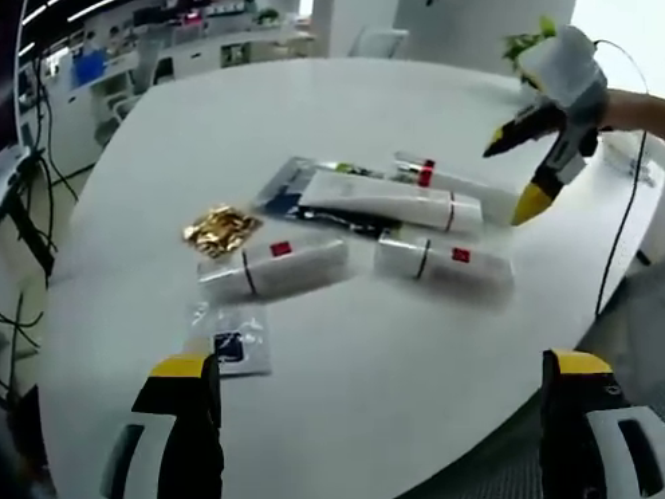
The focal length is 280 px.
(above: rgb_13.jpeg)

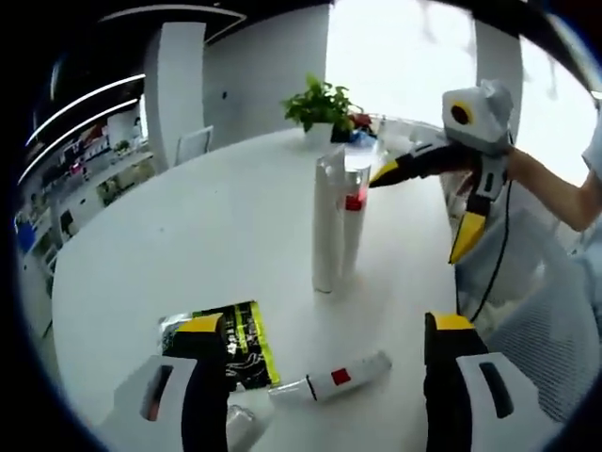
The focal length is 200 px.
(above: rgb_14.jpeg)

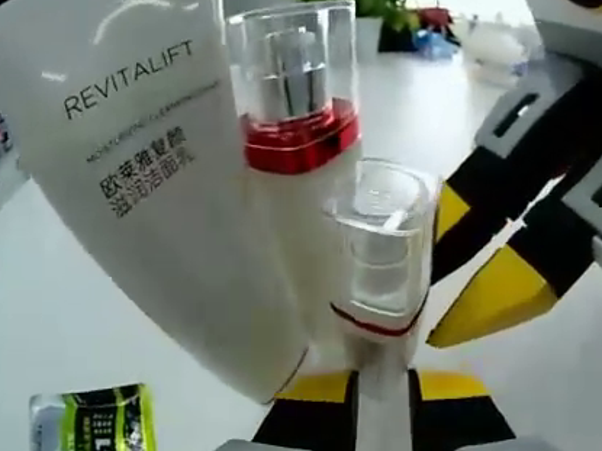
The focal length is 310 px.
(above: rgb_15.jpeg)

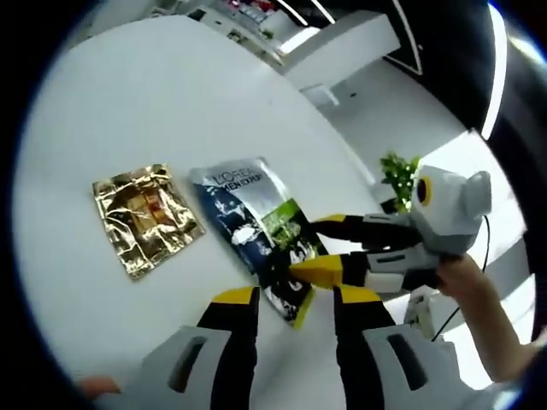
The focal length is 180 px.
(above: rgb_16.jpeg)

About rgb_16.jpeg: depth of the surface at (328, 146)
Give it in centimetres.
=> 60.7
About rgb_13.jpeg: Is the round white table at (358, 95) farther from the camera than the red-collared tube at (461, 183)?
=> yes
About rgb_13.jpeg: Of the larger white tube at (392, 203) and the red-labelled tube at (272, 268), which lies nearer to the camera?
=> red-labelled tube
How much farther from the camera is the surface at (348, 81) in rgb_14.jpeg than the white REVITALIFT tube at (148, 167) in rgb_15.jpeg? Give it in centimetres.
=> 179.5
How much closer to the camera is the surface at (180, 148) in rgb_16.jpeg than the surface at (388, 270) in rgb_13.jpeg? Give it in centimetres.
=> 11.6
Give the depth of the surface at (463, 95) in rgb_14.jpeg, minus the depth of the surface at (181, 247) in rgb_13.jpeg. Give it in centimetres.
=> -12.8
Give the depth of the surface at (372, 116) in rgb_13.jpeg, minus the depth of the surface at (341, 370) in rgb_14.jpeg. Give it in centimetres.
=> 33.8
